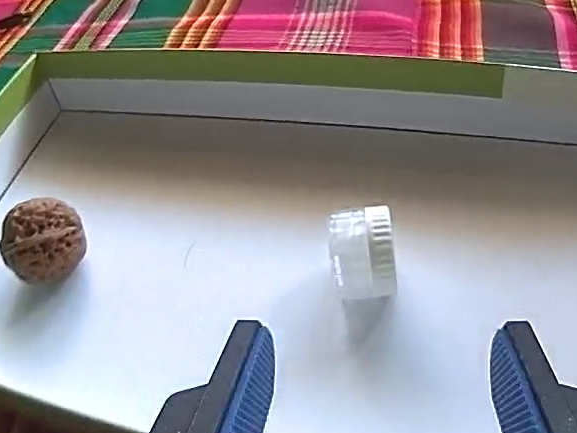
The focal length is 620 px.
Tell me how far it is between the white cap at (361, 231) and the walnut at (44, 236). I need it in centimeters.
About 10.9 centimetres.

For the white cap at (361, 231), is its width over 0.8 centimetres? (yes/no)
Yes.

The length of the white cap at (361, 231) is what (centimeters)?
About 2.7 centimetres.

